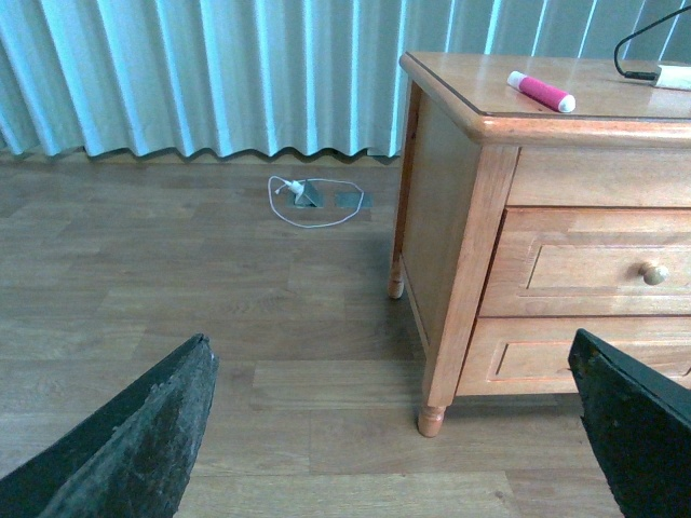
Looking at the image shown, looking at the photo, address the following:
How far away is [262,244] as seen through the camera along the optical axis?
1174 mm

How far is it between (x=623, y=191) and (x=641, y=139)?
61 millimetres

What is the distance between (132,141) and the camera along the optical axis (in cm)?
160.4

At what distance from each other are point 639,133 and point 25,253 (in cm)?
130.3

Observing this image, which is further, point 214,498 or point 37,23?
point 37,23

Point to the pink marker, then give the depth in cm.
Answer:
(541, 92), 42.5 cm

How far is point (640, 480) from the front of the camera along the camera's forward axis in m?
0.077

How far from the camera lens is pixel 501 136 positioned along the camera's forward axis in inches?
15.22

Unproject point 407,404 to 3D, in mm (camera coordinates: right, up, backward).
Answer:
(108, -241, -745)

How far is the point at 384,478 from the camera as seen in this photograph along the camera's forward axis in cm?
63.0

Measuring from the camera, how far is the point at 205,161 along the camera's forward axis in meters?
1.686

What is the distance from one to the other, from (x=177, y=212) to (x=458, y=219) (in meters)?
1.062

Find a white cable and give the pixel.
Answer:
(314, 201)

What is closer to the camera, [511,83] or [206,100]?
[511,83]

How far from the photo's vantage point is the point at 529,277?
1.633 feet

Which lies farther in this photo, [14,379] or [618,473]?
[14,379]

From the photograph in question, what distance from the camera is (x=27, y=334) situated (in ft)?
2.827

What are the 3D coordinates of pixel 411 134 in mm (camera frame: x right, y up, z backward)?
(114, 223, -733)

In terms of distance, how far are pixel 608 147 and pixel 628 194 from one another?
7.3 cm
